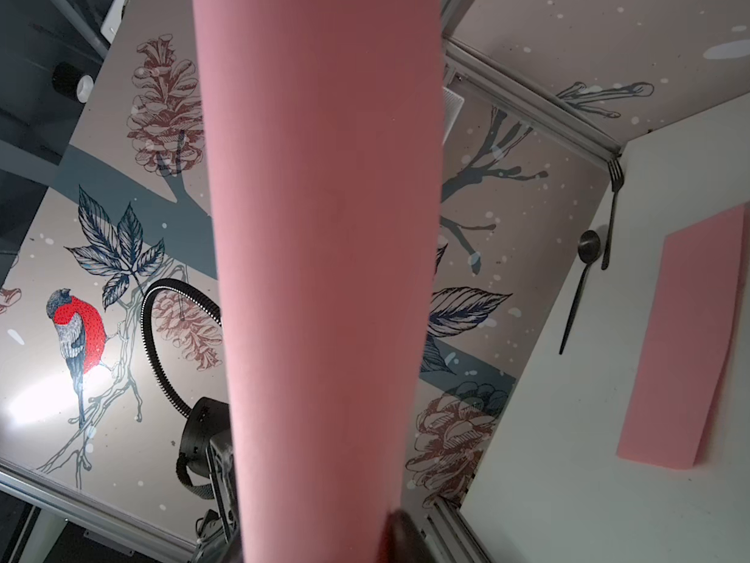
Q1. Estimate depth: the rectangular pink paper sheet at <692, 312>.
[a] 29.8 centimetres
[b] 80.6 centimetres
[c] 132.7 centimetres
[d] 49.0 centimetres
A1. d

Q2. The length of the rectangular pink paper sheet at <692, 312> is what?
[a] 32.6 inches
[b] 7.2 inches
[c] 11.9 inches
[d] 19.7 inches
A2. c

